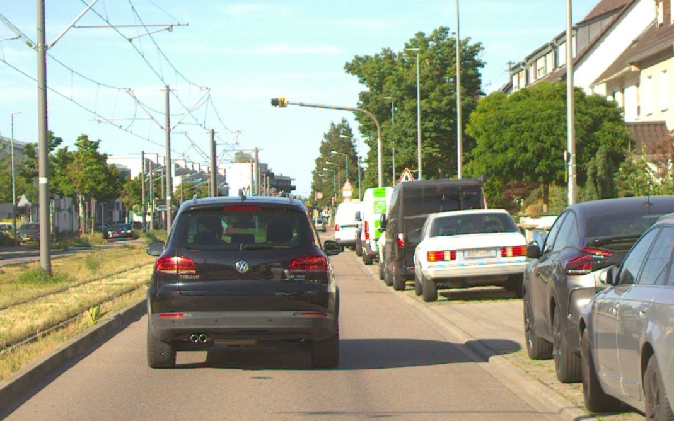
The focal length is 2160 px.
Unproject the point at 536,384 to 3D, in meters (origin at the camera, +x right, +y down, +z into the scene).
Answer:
(1.74, 1.51, 18.94)

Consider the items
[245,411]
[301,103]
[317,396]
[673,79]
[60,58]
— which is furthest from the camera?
[301,103]

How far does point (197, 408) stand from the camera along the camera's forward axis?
16555 mm

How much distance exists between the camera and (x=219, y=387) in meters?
18.5

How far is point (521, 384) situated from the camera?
747 inches

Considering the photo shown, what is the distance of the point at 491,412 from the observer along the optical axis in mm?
16296

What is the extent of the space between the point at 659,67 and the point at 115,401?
5775cm

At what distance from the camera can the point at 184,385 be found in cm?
1883

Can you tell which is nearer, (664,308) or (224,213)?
(664,308)

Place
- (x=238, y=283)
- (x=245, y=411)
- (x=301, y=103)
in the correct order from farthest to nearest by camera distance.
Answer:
(x=301, y=103) > (x=238, y=283) > (x=245, y=411)

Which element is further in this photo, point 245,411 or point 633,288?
point 245,411

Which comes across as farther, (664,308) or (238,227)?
(238,227)

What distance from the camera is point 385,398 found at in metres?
17.6

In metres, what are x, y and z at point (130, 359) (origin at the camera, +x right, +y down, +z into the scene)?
(-2.10, 1.50, 21.87)

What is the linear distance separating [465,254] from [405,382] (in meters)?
15.1

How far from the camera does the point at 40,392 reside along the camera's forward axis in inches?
703

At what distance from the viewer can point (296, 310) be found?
19.8 metres

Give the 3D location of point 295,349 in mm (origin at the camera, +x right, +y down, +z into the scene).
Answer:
(-388, 1293, 20206)

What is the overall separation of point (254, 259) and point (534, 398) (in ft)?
11.0

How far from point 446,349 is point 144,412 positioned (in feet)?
24.9

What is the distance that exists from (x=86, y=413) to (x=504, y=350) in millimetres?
7469

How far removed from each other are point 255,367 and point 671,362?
8.32m

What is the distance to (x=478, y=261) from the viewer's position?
1348 inches
